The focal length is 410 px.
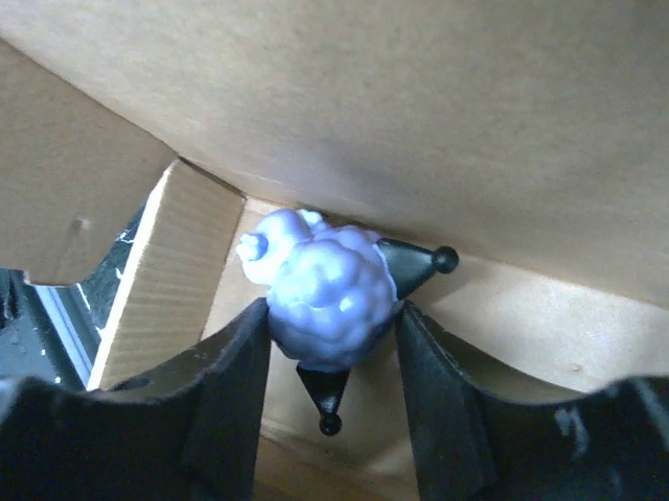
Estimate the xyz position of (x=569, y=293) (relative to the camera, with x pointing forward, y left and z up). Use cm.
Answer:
(15.5, -8.8, -1.5)

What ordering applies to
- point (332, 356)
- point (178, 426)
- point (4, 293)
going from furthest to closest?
point (4, 293), point (332, 356), point (178, 426)

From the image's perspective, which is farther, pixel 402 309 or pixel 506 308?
pixel 506 308

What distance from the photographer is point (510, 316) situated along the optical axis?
0.518 feet

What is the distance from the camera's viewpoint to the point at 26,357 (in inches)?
7.12

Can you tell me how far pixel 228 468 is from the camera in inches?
3.47

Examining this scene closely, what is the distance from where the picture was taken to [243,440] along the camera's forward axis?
3.97 inches

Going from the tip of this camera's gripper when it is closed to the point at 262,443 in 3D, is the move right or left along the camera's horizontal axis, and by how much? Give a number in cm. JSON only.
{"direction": "left", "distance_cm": 2.9}

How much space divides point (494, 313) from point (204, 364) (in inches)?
4.52

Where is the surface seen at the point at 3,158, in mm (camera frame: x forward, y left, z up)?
(87, 72, 21)

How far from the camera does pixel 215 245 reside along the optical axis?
16.5cm

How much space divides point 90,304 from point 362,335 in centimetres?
13.5

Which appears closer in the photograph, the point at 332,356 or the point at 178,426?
the point at 178,426

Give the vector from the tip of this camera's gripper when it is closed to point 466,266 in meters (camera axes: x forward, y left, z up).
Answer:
(0.013, -0.052, 0.015)

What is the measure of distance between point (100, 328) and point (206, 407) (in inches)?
5.29

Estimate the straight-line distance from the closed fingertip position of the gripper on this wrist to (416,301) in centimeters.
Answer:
3.6

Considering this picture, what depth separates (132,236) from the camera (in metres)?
0.18

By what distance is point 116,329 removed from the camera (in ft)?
0.43

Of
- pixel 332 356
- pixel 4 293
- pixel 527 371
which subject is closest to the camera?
pixel 332 356

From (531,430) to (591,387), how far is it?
0.13 m

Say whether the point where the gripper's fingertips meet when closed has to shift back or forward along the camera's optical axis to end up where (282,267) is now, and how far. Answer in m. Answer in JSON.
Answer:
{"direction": "back", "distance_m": 0.027}

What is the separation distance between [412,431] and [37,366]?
168 millimetres

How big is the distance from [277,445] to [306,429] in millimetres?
14

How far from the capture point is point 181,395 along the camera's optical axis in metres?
0.07

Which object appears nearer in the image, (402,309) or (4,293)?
(402,309)

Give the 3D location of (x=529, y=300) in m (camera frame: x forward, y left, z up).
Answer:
(0.157, -0.074, -0.017)

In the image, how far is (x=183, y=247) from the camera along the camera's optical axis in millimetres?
149
